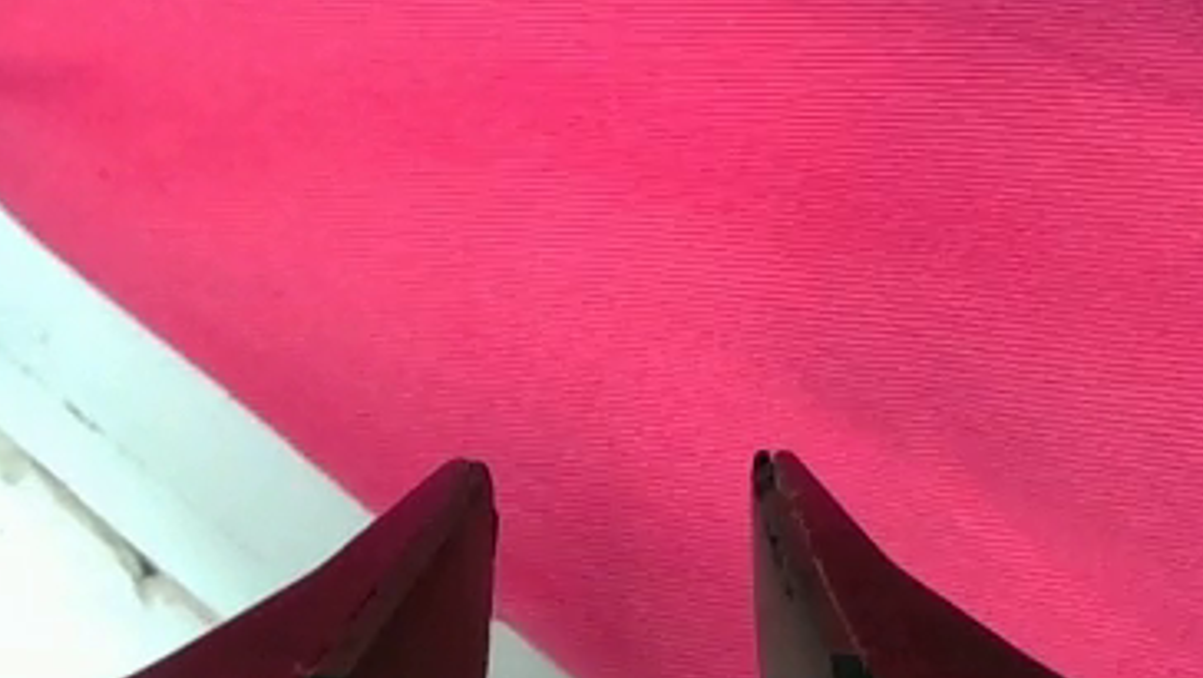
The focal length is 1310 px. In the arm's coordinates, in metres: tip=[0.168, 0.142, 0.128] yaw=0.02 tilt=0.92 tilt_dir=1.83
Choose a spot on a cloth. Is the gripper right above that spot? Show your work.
Cloth: pixel (1039, 21)
Spot straight below the gripper: (803, 419)
Error right in the picture ≈ 0.044 m
Error up in the picture ≈ 0.069 m
Picture right, in the arm's axes = (cos(yaw), sin(yaw)) = (cos(0.02), sin(0.02)) = (1.000, 0.020)
Picture up, in the arm's axes = (-sin(yaw), cos(yaw)) = (-0.020, 1.000)
Move = error right × picture right + error up × picture up = 0.044 × (1.000, 0.020) + 0.069 × (-0.020, 1.000) = (0.043, 0.070) m
Target = tip + move = (0.168, 0.142) + (0.043, 0.070) = (0.211, 0.212) m
Length of the move = √(0.043² + 0.070²) = 0.082 m
Lined up (within 0.02 m)? 0.082 ≥ 0.02, so no
